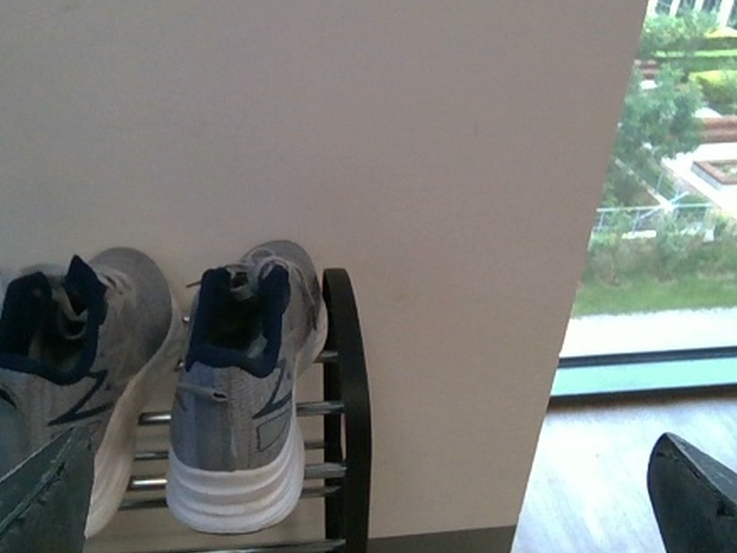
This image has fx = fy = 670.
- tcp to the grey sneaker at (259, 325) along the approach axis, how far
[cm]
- 29.2 cm more.
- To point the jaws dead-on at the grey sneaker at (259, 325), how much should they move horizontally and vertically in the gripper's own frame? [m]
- Move 0.047 m left and 0.162 m down.
